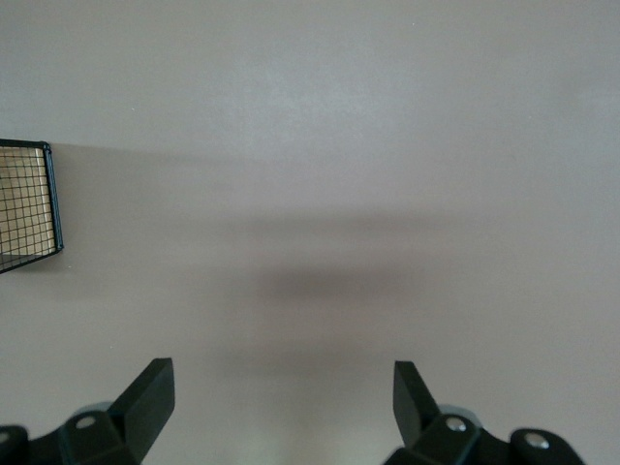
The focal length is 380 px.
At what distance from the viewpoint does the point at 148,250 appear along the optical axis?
0.545 meters

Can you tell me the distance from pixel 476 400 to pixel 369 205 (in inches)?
13.91

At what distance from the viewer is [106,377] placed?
0.584 metres

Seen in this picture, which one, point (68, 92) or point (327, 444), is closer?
point (68, 92)

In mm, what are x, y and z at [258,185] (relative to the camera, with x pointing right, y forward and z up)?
(-76, 525, 68)

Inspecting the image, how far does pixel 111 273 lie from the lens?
0.553 meters

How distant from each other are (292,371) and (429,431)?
50.4 cm

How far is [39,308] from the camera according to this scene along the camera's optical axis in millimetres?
563

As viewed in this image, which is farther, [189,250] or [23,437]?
[189,250]

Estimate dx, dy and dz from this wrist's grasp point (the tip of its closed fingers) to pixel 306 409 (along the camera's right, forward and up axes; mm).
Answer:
(2, 427, -218)

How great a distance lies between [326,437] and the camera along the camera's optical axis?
0.599 metres

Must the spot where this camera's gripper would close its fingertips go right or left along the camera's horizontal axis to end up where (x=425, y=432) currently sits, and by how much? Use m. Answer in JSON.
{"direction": "right", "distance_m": 0.043}

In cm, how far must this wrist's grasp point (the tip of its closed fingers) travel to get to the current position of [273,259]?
38.4

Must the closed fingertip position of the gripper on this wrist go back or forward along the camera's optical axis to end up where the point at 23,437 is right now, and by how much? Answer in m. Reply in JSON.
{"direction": "back", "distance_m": 0.049}

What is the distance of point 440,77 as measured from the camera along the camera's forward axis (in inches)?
19.48

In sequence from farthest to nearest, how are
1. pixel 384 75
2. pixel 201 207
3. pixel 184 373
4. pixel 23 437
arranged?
1. pixel 184 373
2. pixel 201 207
3. pixel 384 75
4. pixel 23 437

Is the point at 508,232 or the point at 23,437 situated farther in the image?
the point at 508,232

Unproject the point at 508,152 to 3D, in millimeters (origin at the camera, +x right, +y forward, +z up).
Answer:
(269, 512, 112)

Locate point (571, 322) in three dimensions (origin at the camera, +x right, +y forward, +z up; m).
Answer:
(0.388, 0.557, -0.132)

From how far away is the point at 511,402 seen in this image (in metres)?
0.583

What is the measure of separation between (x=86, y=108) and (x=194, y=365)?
1.319ft

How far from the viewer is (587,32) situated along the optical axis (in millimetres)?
482

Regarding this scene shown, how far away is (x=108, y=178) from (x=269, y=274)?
10.48 inches

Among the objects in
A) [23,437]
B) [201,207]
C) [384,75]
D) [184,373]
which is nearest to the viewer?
[23,437]

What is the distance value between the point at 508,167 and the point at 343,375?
1.272 ft

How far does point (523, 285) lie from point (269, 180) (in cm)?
40.0

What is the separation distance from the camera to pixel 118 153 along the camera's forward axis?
51.9 cm
